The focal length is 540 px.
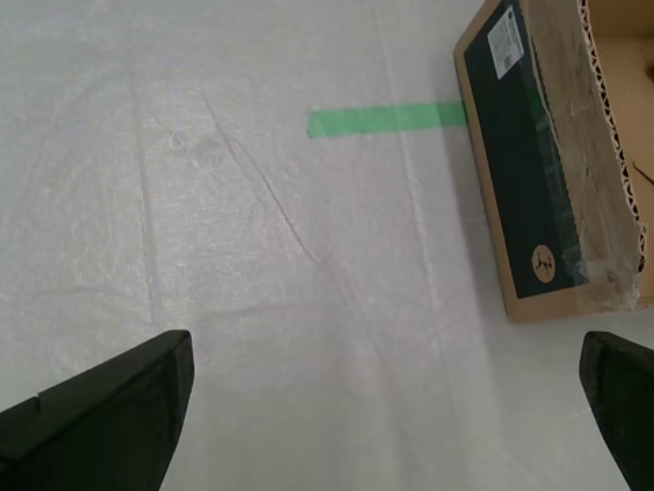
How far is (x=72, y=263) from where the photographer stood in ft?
1.01

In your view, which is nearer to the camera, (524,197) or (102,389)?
(102,389)

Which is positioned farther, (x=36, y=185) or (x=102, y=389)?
(x=36, y=185)

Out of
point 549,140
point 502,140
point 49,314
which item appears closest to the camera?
point 549,140

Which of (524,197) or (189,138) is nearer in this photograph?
(524,197)

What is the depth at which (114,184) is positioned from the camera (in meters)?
0.32

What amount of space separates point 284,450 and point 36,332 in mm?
155

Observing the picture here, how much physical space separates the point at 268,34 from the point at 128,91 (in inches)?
3.90

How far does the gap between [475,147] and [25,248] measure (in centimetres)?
28.5

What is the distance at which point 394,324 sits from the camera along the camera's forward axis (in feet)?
1.10

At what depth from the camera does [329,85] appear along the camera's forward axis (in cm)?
36.2

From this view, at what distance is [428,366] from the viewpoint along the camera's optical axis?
33.2 cm

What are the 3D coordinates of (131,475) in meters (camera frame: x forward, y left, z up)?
(0.081, 0.030, -0.035)

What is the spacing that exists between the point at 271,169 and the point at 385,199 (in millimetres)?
76

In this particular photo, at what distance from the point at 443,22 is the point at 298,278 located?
8.44 inches

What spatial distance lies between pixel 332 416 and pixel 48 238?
0.19 metres

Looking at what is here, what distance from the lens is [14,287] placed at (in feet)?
0.98

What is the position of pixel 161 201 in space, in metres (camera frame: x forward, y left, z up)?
(0.323, 0.099, 0.026)

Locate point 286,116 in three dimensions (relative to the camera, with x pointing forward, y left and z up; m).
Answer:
(0.351, 0.027, 0.084)

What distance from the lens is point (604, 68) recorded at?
0.40m

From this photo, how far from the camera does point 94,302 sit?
0.998 feet

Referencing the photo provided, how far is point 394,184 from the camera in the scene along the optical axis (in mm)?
354

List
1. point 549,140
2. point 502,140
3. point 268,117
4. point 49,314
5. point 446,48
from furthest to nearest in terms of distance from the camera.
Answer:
point 446,48, point 268,117, point 502,140, point 49,314, point 549,140
